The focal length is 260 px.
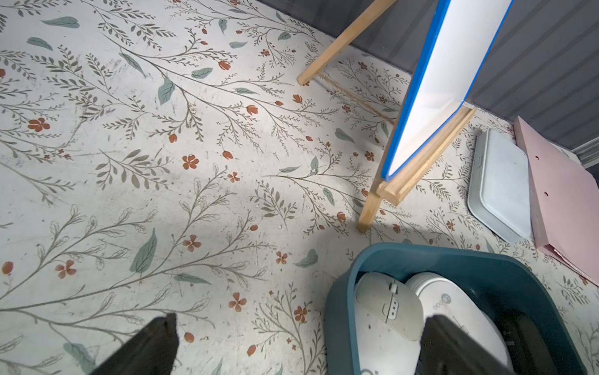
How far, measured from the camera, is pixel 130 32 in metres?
0.309

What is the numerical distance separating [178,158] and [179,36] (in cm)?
17.7

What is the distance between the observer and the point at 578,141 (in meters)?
0.669

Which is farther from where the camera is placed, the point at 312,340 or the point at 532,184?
the point at 532,184

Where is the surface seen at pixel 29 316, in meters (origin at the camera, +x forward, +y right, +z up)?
(0.173, -0.180, -0.080)

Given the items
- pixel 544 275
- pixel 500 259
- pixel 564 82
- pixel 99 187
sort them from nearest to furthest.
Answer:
pixel 99 187 < pixel 500 259 < pixel 544 275 < pixel 564 82

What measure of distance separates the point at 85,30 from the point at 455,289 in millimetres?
468

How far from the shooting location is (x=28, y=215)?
196mm

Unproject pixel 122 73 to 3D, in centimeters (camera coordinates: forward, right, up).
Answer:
(28.0, -19.4, 11.7)

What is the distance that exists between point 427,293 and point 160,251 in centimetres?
24.4

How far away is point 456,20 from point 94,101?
0.316 meters

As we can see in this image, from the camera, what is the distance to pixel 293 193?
0.295 meters

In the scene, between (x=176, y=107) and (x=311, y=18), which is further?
(x=311, y=18)

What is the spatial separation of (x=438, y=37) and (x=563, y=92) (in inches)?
25.41

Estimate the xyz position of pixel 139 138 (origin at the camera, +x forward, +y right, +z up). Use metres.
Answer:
(0.255, -0.159, 0.046)

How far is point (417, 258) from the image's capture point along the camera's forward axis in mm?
255

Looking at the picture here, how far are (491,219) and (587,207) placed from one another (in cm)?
31.7

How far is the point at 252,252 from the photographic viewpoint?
0.812ft

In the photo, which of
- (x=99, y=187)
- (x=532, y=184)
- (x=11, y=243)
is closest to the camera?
(x=11, y=243)

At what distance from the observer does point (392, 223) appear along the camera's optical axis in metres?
0.330

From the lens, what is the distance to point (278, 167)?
303mm

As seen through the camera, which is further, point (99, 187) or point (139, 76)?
point (139, 76)

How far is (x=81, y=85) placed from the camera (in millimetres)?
257
